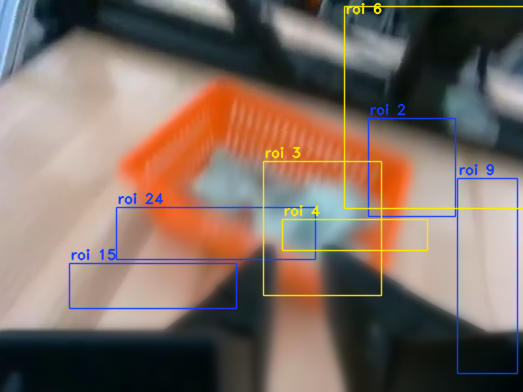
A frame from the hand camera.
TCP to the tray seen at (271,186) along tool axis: 15.5 cm
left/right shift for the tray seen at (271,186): left by 0.5 cm
